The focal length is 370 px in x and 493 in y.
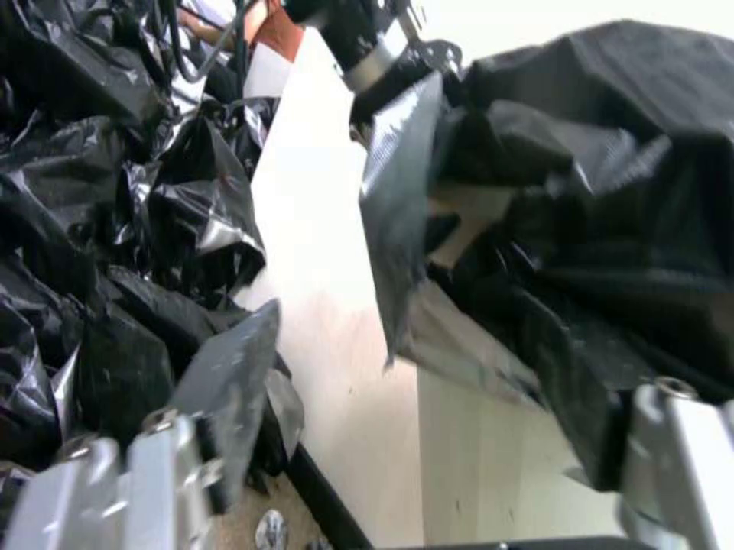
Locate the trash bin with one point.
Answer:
[467,215]

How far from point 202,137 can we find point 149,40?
0.456 ft

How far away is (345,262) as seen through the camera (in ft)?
2.048

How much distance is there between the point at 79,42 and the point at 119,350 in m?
0.380

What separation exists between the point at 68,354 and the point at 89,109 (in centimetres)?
29.2

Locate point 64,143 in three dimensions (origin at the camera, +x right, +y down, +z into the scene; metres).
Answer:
(-0.406, -0.138, 0.498)

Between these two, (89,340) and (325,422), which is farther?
(325,422)

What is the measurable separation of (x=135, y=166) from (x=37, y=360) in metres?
0.273

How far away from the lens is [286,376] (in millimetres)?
618

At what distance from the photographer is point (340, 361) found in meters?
0.620

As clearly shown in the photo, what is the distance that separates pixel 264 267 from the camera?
2.360ft

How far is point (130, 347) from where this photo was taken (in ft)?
1.291

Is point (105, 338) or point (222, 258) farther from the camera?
point (222, 258)

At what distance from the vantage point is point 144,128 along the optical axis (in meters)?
0.600

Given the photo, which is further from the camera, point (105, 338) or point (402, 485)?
point (402, 485)

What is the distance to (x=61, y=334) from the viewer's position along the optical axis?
42.9cm

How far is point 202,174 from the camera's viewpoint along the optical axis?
0.652 m

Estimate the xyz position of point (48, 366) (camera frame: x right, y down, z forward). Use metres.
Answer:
(-0.350, 0.072, 0.408)
